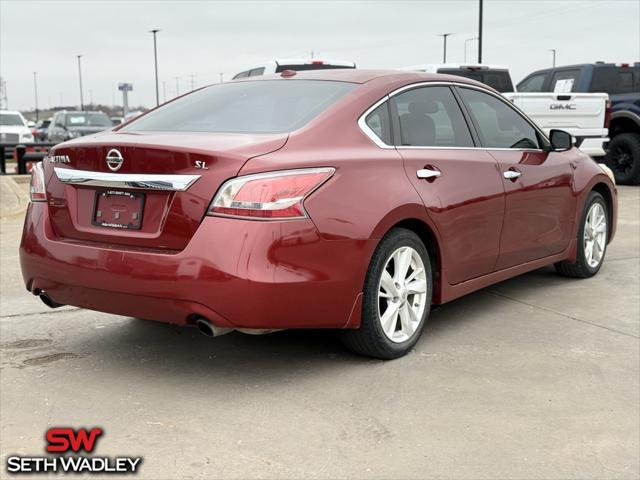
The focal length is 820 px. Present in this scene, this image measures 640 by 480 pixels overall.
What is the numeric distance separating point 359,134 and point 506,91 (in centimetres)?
1052

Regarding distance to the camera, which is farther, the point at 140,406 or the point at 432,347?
the point at 432,347

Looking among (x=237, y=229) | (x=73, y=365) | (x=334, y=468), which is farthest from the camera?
(x=73, y=365)

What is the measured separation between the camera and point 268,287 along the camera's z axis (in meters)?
3.67

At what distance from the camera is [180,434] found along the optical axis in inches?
133

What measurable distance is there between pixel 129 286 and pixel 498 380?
1866mm

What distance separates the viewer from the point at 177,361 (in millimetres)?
4352

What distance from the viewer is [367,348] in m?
4.27

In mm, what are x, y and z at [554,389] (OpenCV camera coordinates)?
(1140, 727, 3982)

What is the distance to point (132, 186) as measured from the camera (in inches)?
150

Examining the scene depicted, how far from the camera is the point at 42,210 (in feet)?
13.9

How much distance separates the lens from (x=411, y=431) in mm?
3438

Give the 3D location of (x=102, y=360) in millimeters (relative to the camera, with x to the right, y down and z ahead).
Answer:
(-1164, 645, 4383)

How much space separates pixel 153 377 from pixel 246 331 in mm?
631

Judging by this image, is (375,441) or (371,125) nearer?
(375,441)

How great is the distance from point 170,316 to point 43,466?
91cm

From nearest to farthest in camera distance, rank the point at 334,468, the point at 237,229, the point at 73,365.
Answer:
the point at 334,468
the point at 237,229
the point at 73,365

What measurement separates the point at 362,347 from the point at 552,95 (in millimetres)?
8850

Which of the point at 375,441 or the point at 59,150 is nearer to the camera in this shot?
the point at 375,441

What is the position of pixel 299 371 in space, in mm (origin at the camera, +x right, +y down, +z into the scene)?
(-105, 676, 4211)

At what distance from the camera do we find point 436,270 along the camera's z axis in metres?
4.68

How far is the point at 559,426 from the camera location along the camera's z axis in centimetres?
352

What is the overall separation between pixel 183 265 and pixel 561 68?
12.4 m
